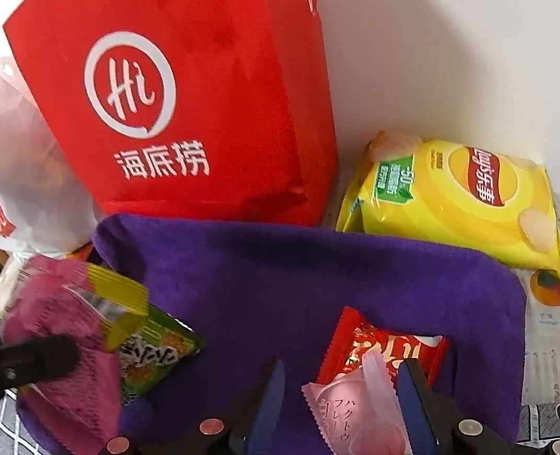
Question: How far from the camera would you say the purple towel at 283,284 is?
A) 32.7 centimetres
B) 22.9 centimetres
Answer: B

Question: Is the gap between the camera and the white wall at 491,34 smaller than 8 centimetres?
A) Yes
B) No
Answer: B

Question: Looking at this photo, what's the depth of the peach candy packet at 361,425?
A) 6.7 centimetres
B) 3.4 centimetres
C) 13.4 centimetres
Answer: C

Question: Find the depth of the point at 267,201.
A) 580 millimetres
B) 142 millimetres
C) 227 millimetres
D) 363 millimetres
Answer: C

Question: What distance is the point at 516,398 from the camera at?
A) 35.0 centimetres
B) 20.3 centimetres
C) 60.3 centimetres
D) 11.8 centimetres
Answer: D

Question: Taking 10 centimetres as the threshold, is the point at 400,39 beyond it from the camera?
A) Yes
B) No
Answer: A

